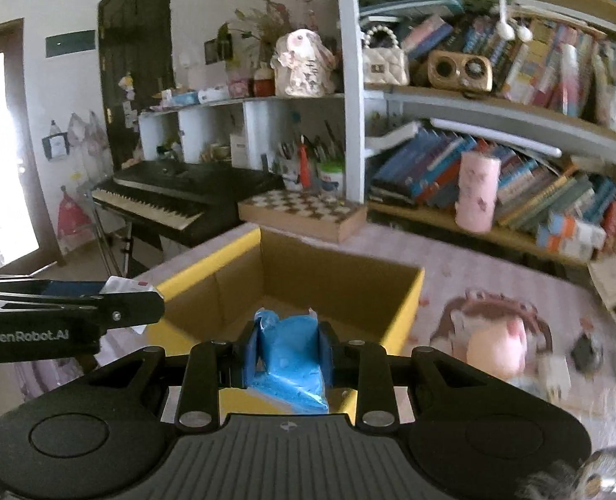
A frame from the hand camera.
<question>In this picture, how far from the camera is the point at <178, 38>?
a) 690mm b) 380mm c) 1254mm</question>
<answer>c</answer>
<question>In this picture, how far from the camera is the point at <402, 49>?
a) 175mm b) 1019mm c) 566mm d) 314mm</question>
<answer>c</answer>
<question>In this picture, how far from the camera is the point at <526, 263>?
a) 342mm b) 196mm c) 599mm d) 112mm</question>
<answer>c</answer>
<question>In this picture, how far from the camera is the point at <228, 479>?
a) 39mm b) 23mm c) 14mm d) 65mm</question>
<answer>a</answer>
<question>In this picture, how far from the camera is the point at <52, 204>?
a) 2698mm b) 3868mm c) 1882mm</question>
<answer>c</answer>
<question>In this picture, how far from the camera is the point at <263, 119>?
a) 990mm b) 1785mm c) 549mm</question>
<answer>a</answer>
